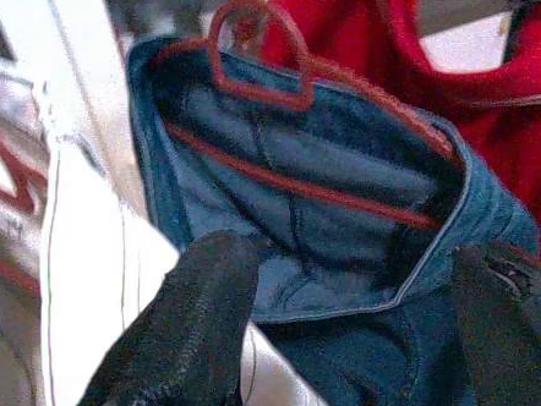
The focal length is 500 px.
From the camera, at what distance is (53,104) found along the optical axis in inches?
7.76

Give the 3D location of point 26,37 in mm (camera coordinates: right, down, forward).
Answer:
(-317, -216, 681)

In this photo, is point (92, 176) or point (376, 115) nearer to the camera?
point (92, 176)

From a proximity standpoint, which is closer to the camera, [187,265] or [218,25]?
[187,265]

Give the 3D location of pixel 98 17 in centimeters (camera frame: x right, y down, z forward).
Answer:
(-23.5, -25.5, 71.2)

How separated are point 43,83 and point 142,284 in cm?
8.9

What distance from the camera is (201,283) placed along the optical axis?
0.079 meters

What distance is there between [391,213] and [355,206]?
0.024 meters

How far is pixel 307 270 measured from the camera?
14.30 inches

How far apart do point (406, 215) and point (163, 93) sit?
0.668ft

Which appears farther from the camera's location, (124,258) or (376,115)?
(376,115)

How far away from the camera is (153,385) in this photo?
0.061 m

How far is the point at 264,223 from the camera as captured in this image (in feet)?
1.213

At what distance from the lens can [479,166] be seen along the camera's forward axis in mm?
235

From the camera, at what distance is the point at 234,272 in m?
0.088

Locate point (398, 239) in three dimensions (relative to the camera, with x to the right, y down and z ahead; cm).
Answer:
(7.8, 2.2, 29.7)

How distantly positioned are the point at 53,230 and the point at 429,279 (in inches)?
6.72

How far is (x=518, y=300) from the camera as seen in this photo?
71 mm

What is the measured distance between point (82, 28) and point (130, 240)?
614mm

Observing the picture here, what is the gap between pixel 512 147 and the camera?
12.12 inches

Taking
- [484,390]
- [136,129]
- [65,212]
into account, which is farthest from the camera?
[136,129]

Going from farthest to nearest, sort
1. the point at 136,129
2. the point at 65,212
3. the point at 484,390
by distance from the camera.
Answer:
the point at 136,129 → the point at 65,212 → the point at 484,390
